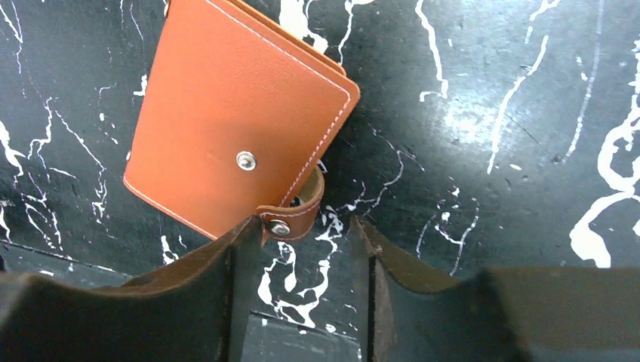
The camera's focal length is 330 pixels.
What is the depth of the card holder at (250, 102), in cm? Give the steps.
Actual size ≈ 7.7 cm
Opposite edges: (146, 90), (321, 154)
Size in the image = √((321 − 146)² + (154 − 90)²) = 186 px
Distance from the camera = focal length × actual size / size in the image = 330 × 7.7 / 186 = 13.7 cm
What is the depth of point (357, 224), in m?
0.130
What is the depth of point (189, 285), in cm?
7.0
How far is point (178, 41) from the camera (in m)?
0.120
